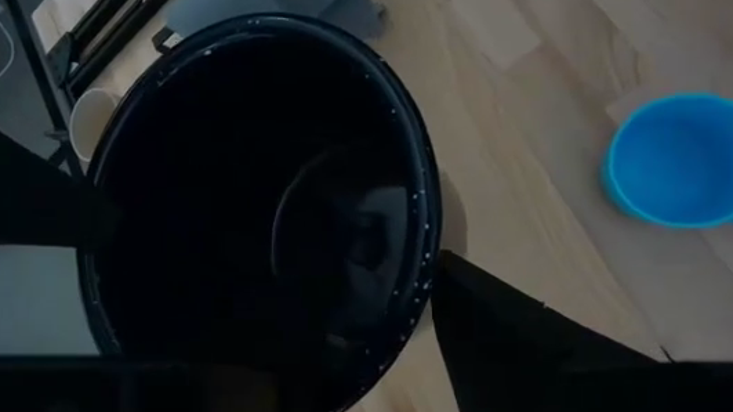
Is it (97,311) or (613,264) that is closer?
(97,311)

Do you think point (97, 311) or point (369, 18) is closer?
point (97, 311)

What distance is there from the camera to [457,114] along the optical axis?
400mm

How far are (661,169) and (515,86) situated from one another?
0.139 meters

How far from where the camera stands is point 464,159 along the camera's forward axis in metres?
0.398

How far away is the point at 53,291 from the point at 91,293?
2.428 metres

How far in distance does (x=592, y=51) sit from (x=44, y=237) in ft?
1.398

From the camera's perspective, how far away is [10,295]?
7.165ft

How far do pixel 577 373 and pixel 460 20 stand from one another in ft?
1.420

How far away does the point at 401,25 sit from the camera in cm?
42.0

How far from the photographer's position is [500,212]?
38.6 centimetres

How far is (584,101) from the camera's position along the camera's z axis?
398 mm

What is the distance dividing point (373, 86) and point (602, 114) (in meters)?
0.353

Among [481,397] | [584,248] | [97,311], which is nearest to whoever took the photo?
[481,397]

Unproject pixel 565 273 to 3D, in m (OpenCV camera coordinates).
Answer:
(0.160, 0.054, 0.368)

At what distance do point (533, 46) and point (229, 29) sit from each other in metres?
0.364

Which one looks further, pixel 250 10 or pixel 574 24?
pixel 574 24

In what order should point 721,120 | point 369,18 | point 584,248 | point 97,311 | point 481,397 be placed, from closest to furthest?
point 481,397 → point 97,311 → point 721,120 → point 584,248 → point 369,18

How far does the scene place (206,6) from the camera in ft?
1.064

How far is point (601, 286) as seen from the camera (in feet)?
1.175

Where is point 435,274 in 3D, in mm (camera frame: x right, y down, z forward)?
(15, 15, 98)

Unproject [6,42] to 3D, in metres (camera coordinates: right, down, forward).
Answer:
(-1.926, -0.874, 2.258)

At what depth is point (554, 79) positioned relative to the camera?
40.8cm
